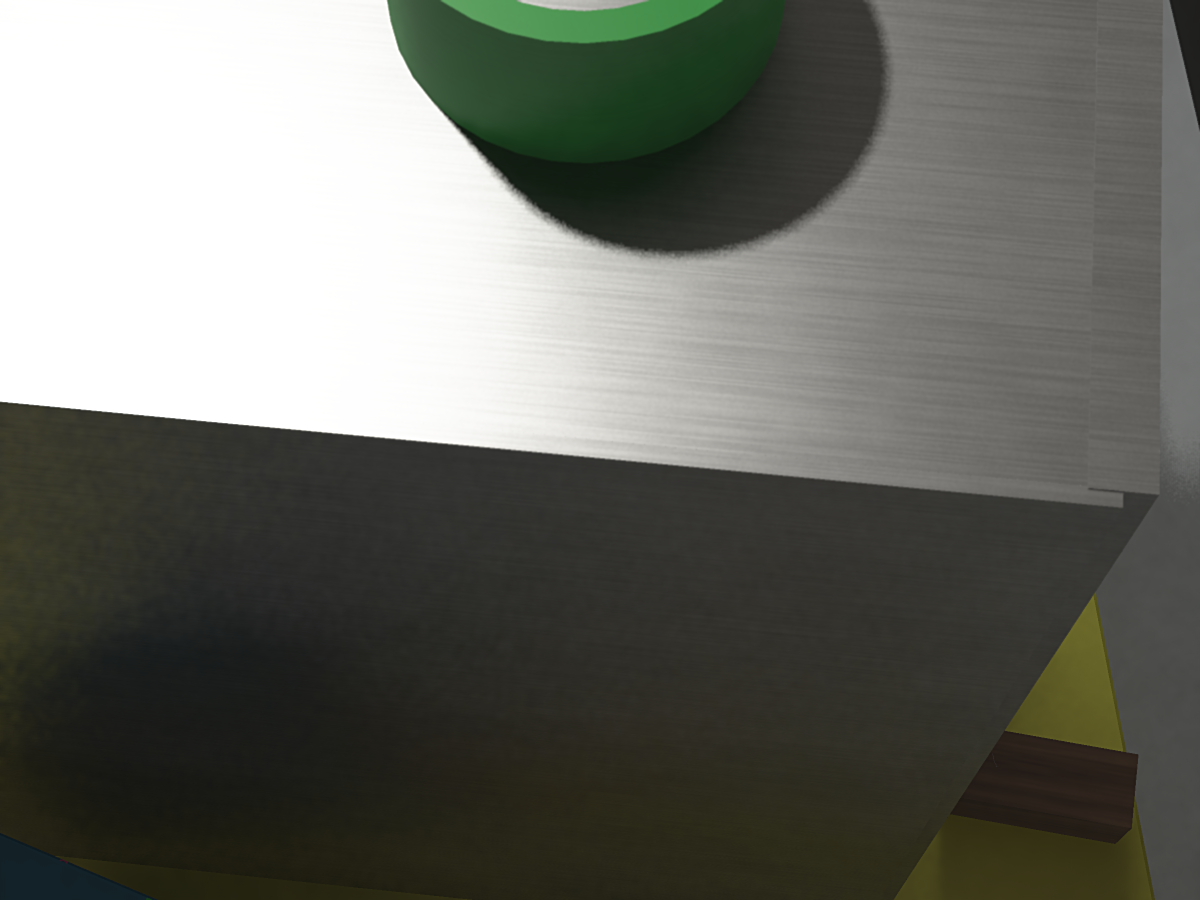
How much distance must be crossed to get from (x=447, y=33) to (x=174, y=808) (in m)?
0.47

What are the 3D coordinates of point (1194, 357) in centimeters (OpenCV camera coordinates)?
(50.2, -7.8, 179.8)

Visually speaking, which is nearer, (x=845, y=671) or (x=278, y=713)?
(x=845, y=671)

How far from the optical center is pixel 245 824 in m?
0.85

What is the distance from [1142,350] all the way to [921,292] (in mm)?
48

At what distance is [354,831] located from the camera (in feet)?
2.74

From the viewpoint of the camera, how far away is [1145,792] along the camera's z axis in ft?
5.44

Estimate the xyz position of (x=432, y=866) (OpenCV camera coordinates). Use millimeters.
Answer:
(-70, 173, 886)

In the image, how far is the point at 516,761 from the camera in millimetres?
701

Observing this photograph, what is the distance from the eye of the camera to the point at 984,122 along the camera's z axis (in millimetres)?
477

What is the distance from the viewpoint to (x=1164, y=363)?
70.71 inches

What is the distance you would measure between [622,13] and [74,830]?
1.882 ft

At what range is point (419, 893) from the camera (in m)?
0.95

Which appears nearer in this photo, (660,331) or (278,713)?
(660,331)

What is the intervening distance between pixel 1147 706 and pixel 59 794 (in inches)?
42.16

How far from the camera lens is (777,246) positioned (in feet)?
1.53
